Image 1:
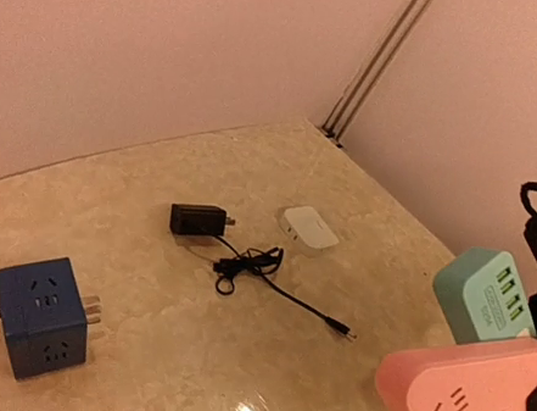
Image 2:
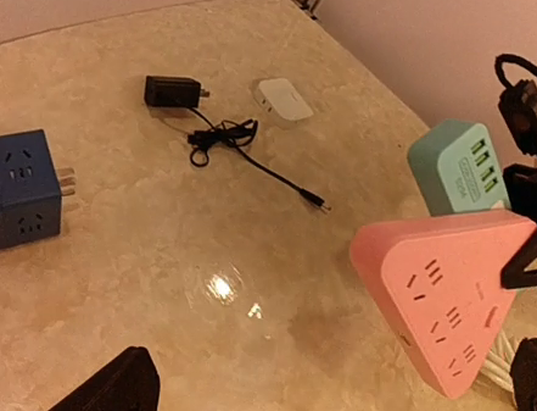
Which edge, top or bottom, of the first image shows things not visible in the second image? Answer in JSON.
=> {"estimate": "top"}
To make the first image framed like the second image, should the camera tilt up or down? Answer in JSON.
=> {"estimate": "down"}
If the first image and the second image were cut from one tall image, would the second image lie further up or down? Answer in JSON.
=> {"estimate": "down"}
